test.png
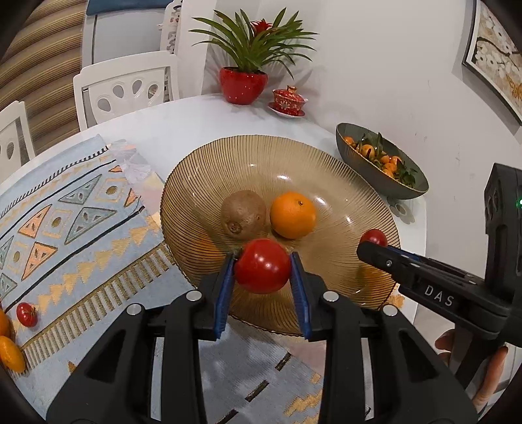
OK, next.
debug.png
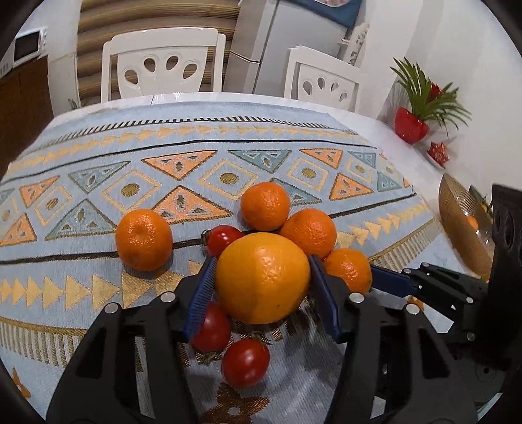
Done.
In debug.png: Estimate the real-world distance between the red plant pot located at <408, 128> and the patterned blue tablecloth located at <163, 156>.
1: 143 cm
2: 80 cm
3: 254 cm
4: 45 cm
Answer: 2
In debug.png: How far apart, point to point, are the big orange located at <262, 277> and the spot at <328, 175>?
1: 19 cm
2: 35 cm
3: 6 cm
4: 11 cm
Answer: 1
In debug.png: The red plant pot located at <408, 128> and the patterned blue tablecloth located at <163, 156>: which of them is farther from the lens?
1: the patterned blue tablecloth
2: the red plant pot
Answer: 2
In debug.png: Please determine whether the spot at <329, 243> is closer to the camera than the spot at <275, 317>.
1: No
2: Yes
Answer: 1
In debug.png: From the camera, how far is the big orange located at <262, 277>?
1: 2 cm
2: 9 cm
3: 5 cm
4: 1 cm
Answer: 2
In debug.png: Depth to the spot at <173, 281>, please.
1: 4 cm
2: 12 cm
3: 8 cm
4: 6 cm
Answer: 2
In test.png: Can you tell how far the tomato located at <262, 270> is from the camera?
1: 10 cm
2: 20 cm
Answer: 1
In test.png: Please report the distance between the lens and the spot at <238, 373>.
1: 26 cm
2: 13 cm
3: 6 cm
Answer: 2
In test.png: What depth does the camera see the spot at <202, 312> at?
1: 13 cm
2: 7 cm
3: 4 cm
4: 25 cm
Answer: 2
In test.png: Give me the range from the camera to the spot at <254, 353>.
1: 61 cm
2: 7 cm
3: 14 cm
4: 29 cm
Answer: 3
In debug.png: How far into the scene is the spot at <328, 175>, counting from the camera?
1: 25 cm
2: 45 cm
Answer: 1
